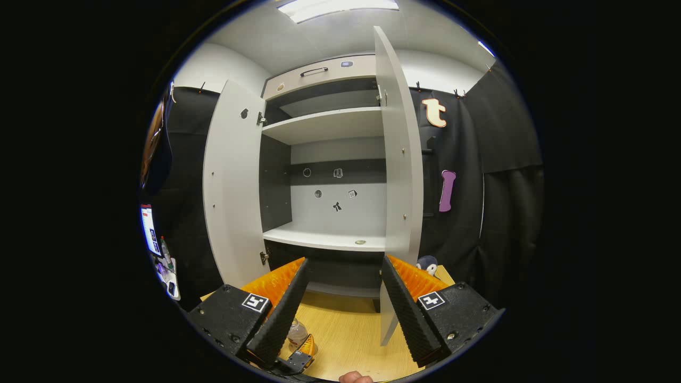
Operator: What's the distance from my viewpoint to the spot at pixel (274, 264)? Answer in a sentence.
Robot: The spot at pixel (274, 264) is at a depth of 60.9 centimeters.
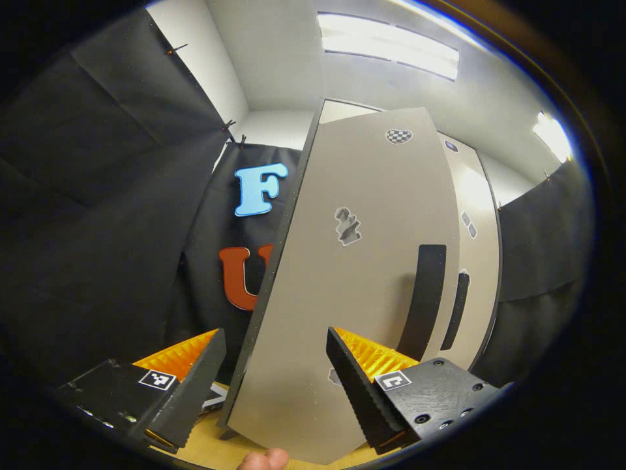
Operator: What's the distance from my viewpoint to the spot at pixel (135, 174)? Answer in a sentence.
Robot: The spot at pixel (135, 174) is at a depth of 50.4 centimeters.
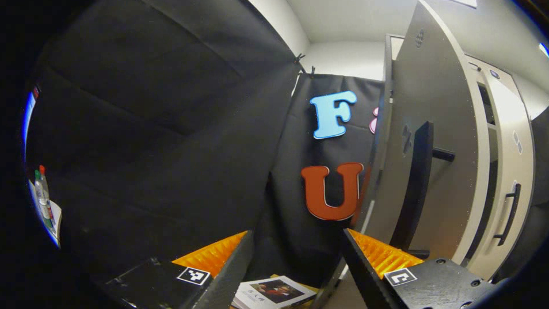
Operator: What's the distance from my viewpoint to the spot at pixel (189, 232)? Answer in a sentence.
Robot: The spot at pixel (189, 232) is at a depth of 63.5 centimeters.
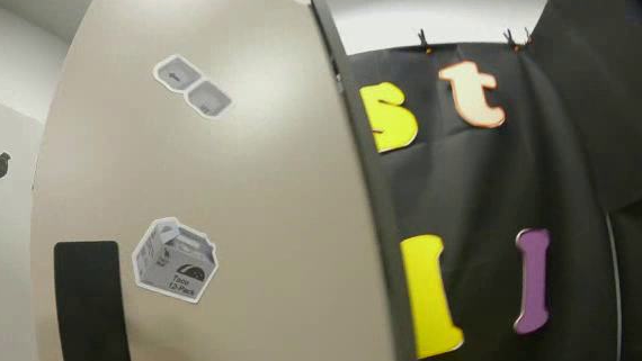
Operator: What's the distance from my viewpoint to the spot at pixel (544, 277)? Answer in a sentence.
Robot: The spot at pixel (544, 277) is at a depth of 72.5 centimeters.
